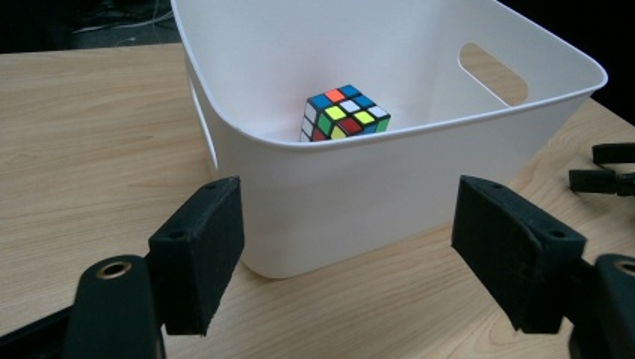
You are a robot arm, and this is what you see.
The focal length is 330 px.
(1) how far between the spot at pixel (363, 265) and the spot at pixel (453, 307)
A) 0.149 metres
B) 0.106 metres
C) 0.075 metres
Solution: C) 0.075 metres
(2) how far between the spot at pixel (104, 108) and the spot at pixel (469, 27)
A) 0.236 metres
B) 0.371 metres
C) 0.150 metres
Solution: B) 0.371 metres
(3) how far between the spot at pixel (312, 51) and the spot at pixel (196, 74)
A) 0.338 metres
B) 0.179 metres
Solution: B) 0.179 metres
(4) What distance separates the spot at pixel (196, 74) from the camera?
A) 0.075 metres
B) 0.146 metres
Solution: B) 0.146 metres
